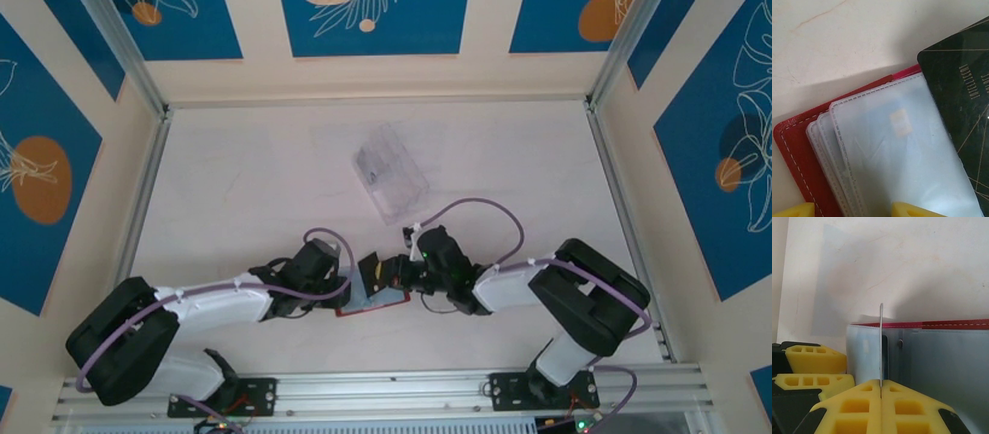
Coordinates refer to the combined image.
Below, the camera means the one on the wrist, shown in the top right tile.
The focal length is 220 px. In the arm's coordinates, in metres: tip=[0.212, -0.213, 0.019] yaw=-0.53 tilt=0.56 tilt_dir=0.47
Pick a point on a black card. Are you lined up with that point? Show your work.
Black card: pixel (984, 109)
Where the gripper would land: (853, 214)
Error right in the picture: about 0.051 m
Error up in the picture: about 0.043 m
Picture right, in the arm's axes = (cos(yaw), sin(yaw)) = (cos(-0.53), sin(-0.53)) = (0.863, -0.506)
Picture up, in the arm's axes = (-sin(yaw), cos(yaw)) = (0.506, 0.863)
Move = error right * picture right + error up * picture up = 0.051 * (0.863, -0.506) + 0.043 * (0.506, 0.863) = (0.066, 0.011) m
Target = tip + move = (0.212, -0.213) + (0.066, 0.011) = (0.278, -0.202) m
Length of the move = sqrt(0.066^2 + 0.011^2) = 0.067 m
Lined up (within 0.02 m)? 0.067 >= 0.02, so no
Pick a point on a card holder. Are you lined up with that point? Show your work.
Card holder: pixel (795, 148)
Where the gripper would land: (853, 214)
Error right in the picture: about -0.023 m
Error up in the picture: about 0.028 m
Picture right, in the arm's axes = (cos(yaw), sin(yaw)) = (cos(-0.53), sin(-0.53)) = (0.863, -0.506)
Picture up, in the arm's axes = (-sin(yaw), cos(yaw)) = (0.506, 0.863)
Move = error right * picture right + error up * picture up = -0.023 * (0.863, -0.506) + 0.028 * (0.506, 0.863) = (-0.006, 0.036) m
Target = tip + move = (0.212, -0.213) + (-0.006, 0.036) = (0.206, -0.177) m
Length of the move = sqrt((-0.006)^2 + 0.036^2) = 0.036 m
Lined up (within 0.02 m)? 0.036 >= 0.02, so no
